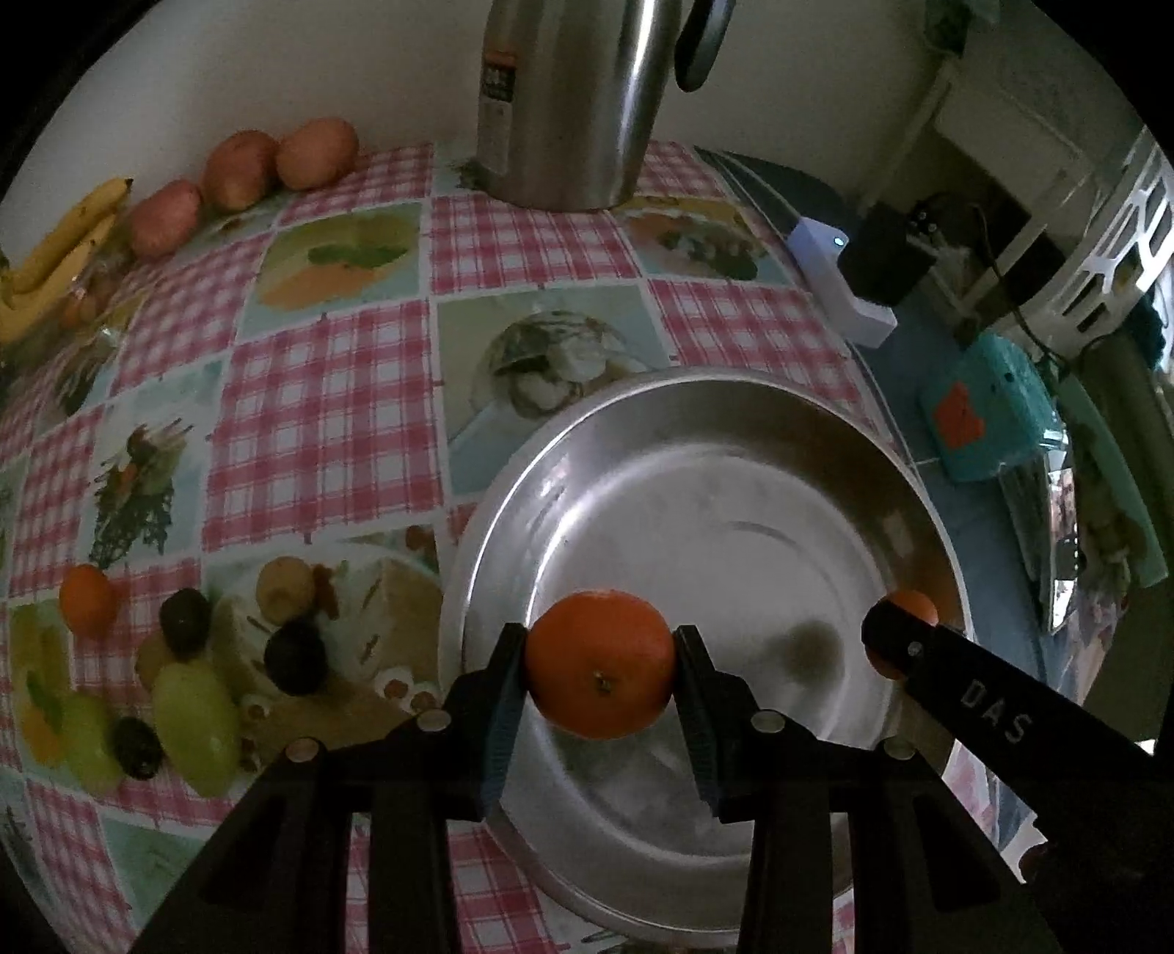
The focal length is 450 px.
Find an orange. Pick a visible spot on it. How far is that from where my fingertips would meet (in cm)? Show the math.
Where the fingertips would meet: at (593, 633), depth ≈ 13.1 cm
Orange: at (601, 654), depth ≈ 9.7 cm
Ahead = object depth - fingertip depth = 9.7 - 13.1 = -3.4 cm
Right of the fingertips ≈ 0.2 cm
Down from the fingertips ≈ -0.4 cm
Distance = √(ahead² + right² + down²) = √((-3.4)² + 0.2² + (-0.4)²) = 3.4 cm
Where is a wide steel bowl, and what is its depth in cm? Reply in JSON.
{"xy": [727, 498], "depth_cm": 20.0}
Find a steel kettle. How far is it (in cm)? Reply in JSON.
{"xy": [577, 157], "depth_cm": 22.9}
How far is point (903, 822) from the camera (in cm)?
4.5
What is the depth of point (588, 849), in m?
0.12
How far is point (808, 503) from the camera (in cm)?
20.6
